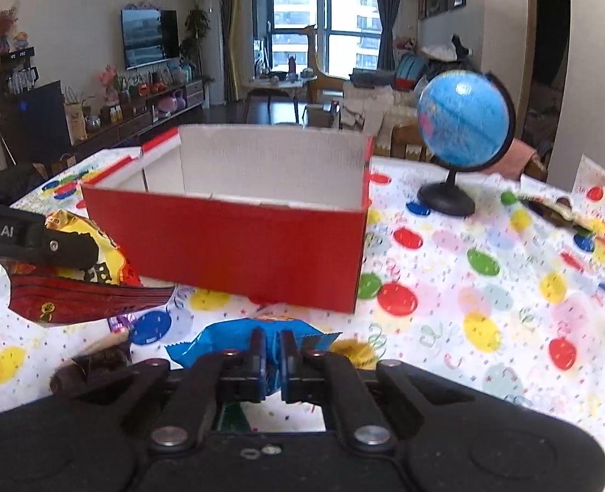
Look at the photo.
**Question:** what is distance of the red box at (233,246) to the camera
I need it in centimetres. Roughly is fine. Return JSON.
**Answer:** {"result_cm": 28}

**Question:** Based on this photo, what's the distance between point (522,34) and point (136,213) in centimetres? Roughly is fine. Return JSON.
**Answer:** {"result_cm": 225}

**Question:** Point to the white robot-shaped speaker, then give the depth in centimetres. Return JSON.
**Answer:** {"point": null, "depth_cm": null}

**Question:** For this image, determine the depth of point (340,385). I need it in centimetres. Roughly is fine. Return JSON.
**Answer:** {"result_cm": 8}

